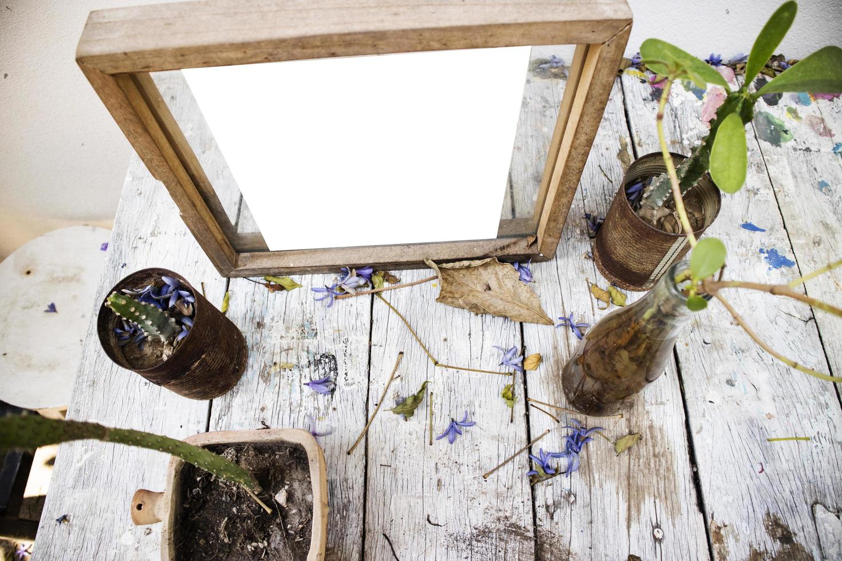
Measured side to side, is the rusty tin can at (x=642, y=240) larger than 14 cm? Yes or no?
No
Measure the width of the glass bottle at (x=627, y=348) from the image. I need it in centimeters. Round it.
Somewhere near 6 cm.
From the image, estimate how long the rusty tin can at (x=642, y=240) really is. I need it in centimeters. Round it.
Roughly 12 cm at its longest.
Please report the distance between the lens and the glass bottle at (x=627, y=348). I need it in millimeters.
It's about 520 mm away.
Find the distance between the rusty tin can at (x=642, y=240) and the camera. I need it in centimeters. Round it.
Depth: 58 cm.
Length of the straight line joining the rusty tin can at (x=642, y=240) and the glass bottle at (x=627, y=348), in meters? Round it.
I'd say 0.11 m.
